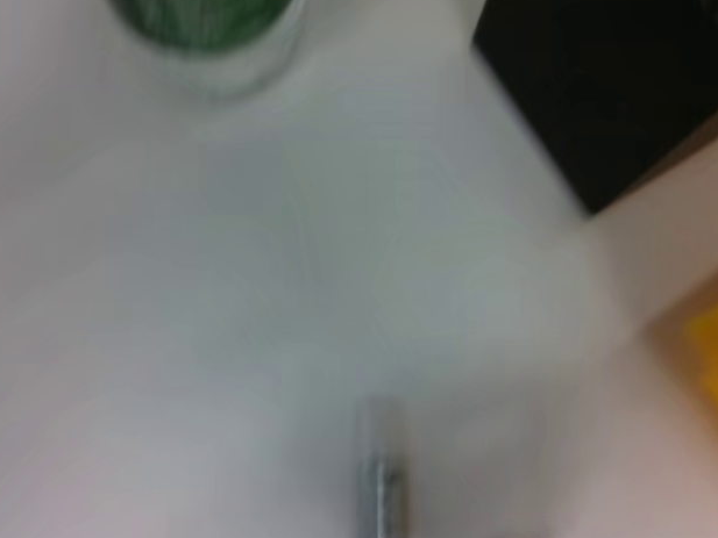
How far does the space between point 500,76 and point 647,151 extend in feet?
0.20

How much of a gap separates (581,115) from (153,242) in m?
0.14

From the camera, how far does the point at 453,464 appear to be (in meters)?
0.22

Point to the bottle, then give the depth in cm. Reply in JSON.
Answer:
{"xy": [206, 15], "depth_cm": 18.3}

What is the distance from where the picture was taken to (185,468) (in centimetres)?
21.6

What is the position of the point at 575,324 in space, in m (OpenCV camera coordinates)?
(0.070, 0.018, 0.229)

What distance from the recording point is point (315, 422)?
0.722 ft

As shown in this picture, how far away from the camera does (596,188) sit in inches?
8.21

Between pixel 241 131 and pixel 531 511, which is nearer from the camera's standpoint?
pixel 531 511

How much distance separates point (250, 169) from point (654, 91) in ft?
0.42

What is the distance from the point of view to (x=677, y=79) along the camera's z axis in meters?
0.15

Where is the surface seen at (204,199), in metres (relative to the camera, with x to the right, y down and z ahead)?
(-0.052, -0.023, 0.235)

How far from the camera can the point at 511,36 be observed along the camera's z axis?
0.20m

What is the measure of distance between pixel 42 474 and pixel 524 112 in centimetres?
18.5

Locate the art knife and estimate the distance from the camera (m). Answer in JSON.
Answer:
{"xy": [379, 481], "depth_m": 0.216}

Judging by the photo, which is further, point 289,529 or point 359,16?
point 359,16

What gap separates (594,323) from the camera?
23.0 cm

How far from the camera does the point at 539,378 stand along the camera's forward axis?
0.739 feet

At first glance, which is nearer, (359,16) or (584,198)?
(584,198)

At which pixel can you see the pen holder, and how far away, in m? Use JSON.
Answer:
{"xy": [612, 73], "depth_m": 0.172}
